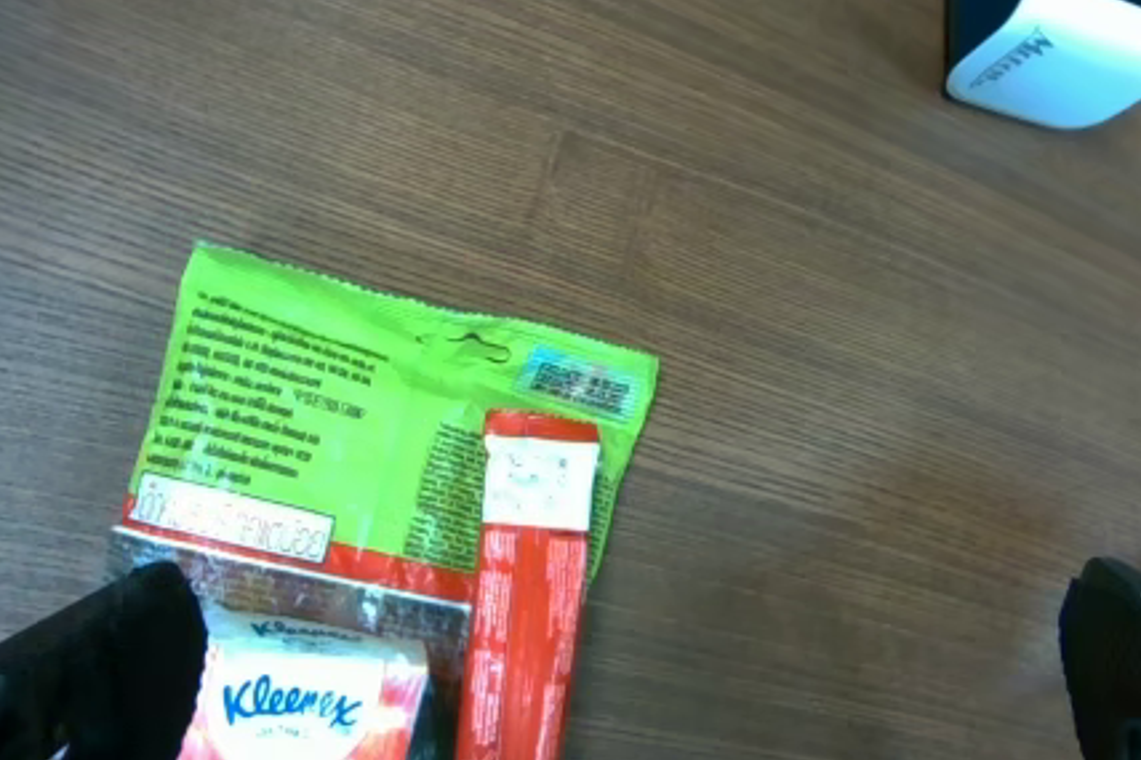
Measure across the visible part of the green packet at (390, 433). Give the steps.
True size ≈ 7.5 cm
Endpoints: (354, 583), (422, 306)
Size in the image = √((422 - 354)² + (583 - 306)²) = 285 px
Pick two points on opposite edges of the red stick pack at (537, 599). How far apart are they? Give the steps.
True size ≈ 2.8 cm
Endpoints: (476, 594), (579, 603)
Size in the image = √((579 - 476)² + (603 - 594)²) = 103 px
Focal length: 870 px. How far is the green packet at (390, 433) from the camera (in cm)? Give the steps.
Distance = focal length · true size / size in the image = 870 · 7.5 / 285 = 22.9 cm
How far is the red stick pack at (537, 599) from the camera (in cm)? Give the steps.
Distance = focal length · true size / size in the image = 870 · 2.8 / 103 = 23.7 cm
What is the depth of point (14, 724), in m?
0.07
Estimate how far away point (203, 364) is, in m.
0.22
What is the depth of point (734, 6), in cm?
33.6
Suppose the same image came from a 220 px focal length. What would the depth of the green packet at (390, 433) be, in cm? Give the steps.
Distance = focal length · true size / size in the image = 220 · 7.5 / 285 = 5.8 cm
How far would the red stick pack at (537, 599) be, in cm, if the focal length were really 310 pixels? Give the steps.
Distance = focal length · true size / size in the image = 310 · 2.8 / 103 = 8.4 cm
